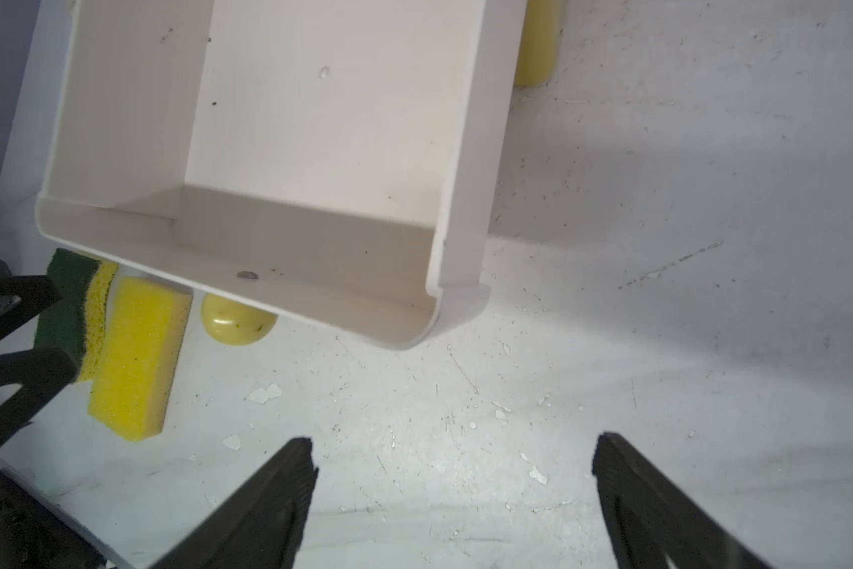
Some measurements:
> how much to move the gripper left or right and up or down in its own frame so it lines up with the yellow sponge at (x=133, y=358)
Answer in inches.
To line the gripper up with the yellow sponge at (x=133, y=358) in its own frame, it should move 10.6 inches to the left and 4.2 inches down.
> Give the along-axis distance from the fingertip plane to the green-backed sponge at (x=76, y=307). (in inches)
The green-backed sponge at (x=76, y=307): 7.8 inches.
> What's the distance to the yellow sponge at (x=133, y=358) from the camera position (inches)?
Somewhere near 11.1 inches.
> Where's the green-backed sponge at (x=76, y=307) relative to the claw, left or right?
Easy: left.
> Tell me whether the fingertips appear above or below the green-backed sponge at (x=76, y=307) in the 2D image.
In the 2D image, the fingertips are below the green-backed sponge at (x=76, y=307).
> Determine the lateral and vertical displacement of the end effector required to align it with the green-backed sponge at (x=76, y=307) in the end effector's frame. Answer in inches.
It's 14.0 inches to the left and 3.5 inches down in the gripper's frame.
